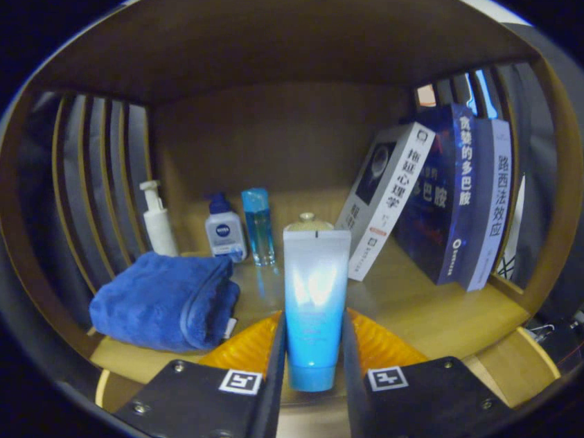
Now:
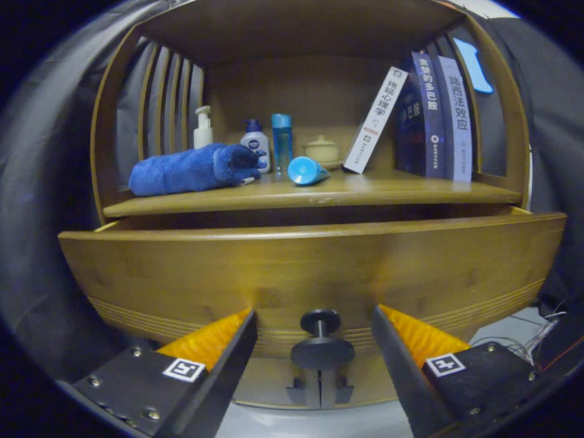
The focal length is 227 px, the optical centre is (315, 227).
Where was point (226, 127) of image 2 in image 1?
[186, 193]
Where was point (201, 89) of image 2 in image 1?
[147, 141]
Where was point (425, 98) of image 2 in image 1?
[457, 186]
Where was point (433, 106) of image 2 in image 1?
[465, 199]
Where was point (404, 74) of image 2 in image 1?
[430, 136]
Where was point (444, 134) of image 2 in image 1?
[469, 235]
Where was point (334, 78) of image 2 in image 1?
[322, 118]
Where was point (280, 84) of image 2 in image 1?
[249, 130]
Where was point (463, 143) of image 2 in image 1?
[490, 252]
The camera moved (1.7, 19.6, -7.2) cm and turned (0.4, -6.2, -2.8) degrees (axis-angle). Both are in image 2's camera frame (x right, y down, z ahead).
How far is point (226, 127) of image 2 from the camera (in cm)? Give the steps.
Match in image 1: (186, 193)
Lens distortion: too large to triangulate
Depth by eye ~ 47.7 cm
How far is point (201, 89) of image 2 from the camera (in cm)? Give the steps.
Match in image 1: (147, 141)
Lens distortion: too large to triangulate
Depth by eye ~ 41.1 cm
